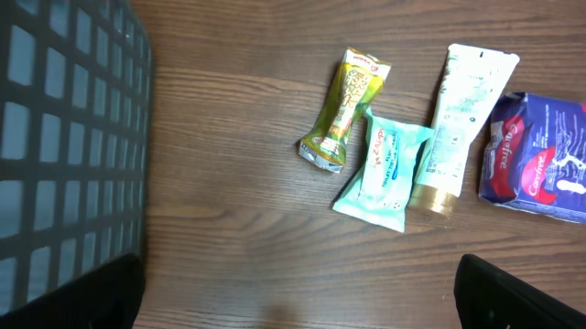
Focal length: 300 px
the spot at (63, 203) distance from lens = 7.1 in
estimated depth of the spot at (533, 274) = 14.2 in
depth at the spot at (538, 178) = 11.9 in
